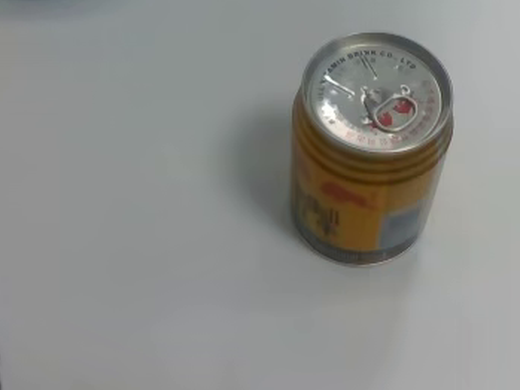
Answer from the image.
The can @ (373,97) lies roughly 9.1 inches from the fingertips.
